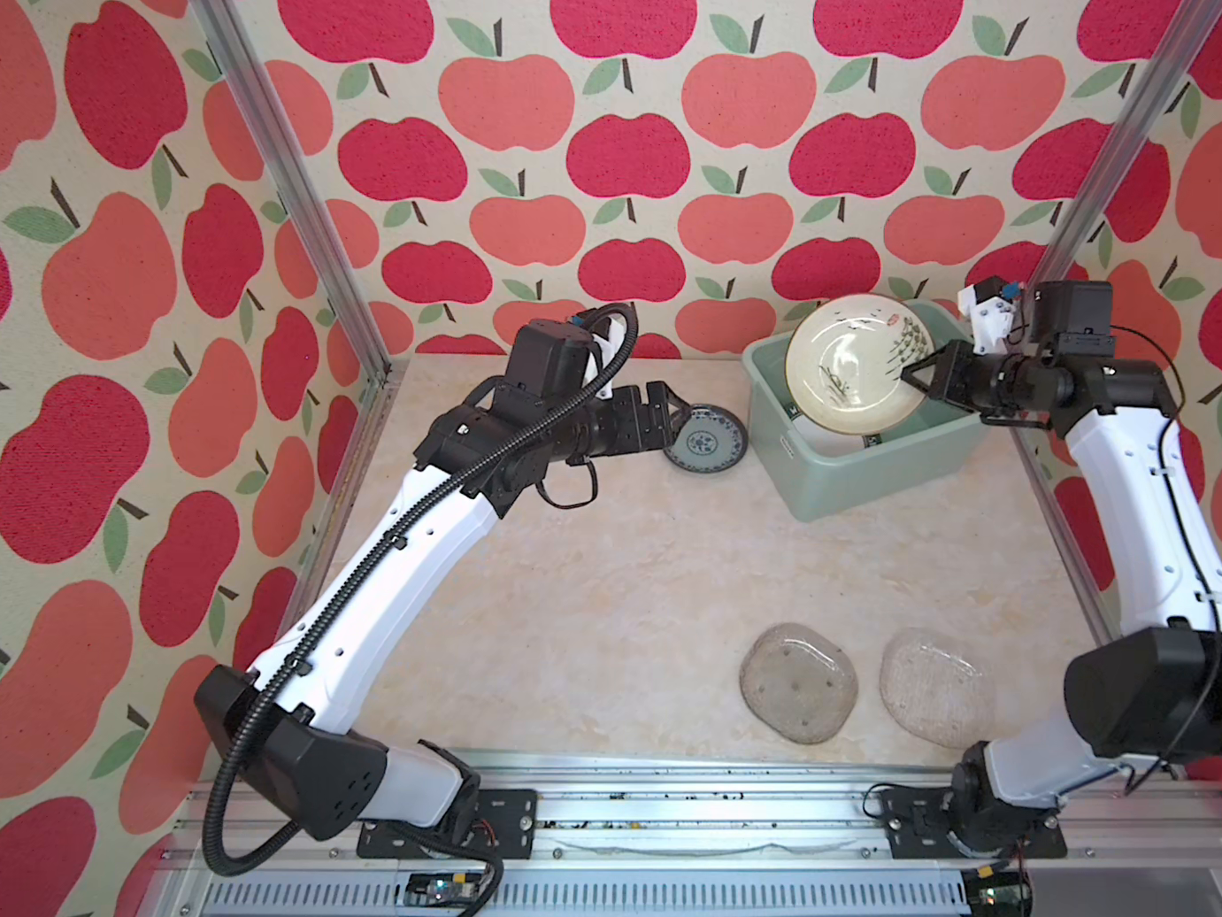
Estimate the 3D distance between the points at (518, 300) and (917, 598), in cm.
81.7
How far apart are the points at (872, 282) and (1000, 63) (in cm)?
36.8
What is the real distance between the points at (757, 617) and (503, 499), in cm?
54.1
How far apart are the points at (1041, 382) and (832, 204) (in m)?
0.561
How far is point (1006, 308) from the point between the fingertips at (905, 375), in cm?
13.3
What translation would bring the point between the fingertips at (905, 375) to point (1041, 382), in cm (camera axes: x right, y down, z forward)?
3.7, 2.3, -21.6
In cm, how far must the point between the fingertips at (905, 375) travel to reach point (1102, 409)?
27.9
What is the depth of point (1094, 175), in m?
0.959
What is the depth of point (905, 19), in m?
0.843
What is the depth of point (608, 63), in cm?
87.9
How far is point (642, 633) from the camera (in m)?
0.910
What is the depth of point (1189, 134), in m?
0.827
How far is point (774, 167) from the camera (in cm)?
98.8
